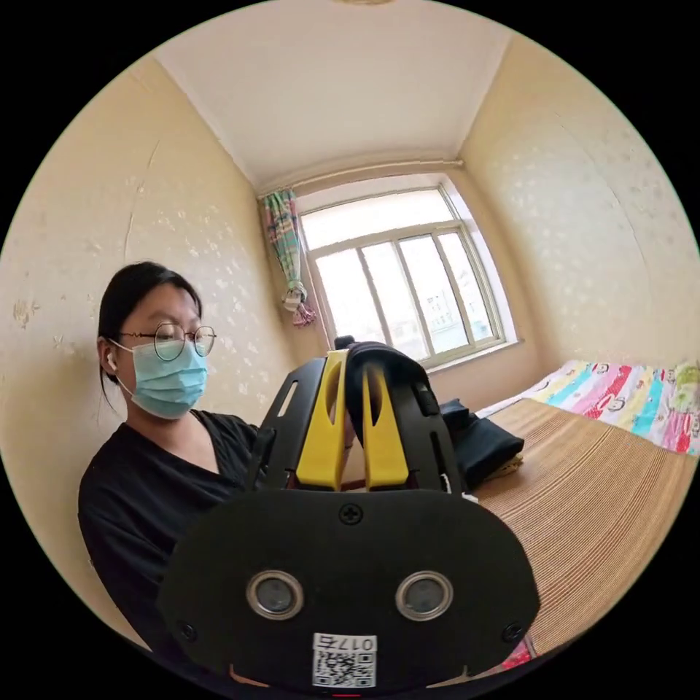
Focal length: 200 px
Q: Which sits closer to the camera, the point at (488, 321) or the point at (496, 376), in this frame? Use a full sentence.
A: Between the point at (496, 376) and the point at (488, 321), the nearer to the camera turns out to be the point at (496, 376).
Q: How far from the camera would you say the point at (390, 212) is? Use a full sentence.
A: The z-distance from the camera to the point at (390, 212) is 6.2 ft.
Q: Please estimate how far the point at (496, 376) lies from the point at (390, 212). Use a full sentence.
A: The estimated distance from the point at (390, 212) to the point at (496, 376) is 6.5 ft.
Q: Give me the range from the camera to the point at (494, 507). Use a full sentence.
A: From where the picture was taken, the point at (494, 507) is about 1.6 ft away.
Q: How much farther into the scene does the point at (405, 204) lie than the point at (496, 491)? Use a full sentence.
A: Compared with the point at (496, 491), the point at (405, 204) is farther from the lens by 4.3 ft.
